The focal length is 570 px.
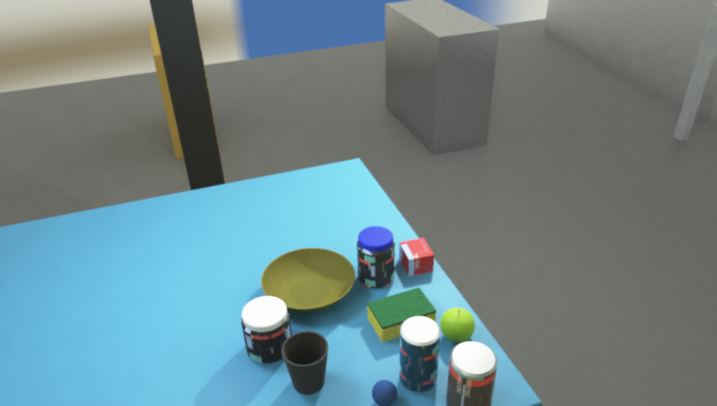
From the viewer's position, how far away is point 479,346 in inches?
36.40

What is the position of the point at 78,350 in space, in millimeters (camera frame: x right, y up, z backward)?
(-532, -280, -1087)

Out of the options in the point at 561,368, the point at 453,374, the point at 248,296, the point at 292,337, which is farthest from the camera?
the point at 561,368

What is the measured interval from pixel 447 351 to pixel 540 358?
4.250 ft

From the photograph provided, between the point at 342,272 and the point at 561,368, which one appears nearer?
the point at 342,272

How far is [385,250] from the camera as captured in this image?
3.810 ft

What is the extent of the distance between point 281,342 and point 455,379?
31.8cm

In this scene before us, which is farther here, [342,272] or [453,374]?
[342,272]

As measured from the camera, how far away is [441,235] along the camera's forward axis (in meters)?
2.876

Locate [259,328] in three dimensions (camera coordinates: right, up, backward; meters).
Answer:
(-0.172, -0.219, -0.998)

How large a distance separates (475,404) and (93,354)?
70.5cm

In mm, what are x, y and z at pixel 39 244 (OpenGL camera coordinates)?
(-766, -100, -1375)

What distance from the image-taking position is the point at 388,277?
1200 millimetres

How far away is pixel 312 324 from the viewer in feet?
3.703

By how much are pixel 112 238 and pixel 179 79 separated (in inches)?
30.14

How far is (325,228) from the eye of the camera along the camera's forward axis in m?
1.400

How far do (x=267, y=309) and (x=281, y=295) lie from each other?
0.158m

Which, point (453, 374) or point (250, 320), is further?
point (250, 320)

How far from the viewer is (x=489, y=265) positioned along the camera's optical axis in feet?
8.766

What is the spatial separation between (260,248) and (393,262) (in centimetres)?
33.4

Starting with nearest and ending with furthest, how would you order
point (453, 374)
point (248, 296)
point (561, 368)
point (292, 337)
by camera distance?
point (453, 374)
point (292, 337)
point (248, 296)
point (561, 368)

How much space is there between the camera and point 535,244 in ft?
9.179

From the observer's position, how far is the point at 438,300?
1.176m
